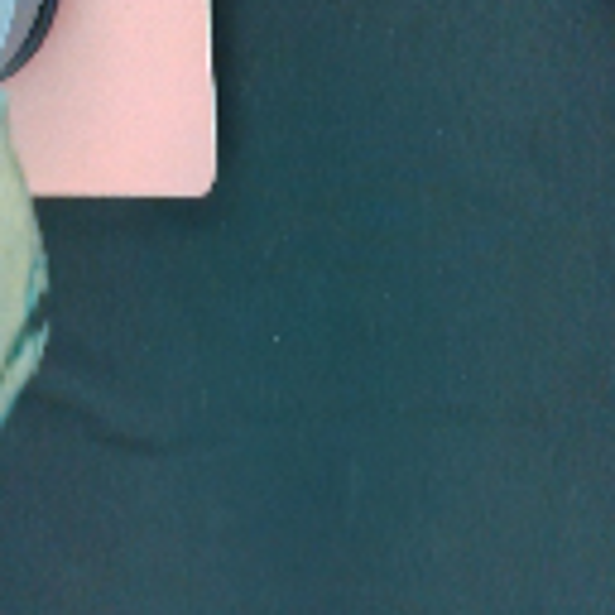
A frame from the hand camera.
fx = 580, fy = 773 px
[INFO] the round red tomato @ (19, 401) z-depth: no round red tomato in view
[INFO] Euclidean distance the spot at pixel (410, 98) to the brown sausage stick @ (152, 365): not in the image
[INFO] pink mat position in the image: (108, 98)
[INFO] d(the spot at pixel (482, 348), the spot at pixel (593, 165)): 9 cm
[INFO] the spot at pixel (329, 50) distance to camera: 29 cm
